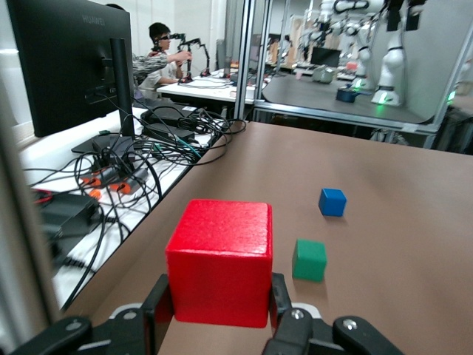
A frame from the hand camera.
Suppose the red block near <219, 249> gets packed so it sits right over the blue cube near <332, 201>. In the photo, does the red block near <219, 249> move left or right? Right.
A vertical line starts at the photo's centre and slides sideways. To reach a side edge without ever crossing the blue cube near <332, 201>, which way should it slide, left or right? Left.
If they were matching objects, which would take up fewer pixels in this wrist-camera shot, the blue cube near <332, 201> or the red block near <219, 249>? The blue cube.
